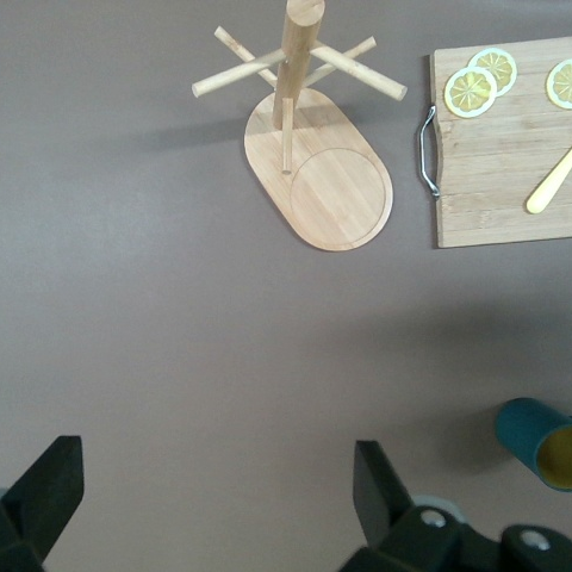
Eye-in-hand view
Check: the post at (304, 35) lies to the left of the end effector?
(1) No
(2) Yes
1

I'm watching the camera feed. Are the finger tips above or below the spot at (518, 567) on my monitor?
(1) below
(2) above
2

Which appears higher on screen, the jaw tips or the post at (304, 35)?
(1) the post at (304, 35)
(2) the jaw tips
1

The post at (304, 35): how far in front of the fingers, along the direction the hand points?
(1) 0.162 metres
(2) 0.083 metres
1

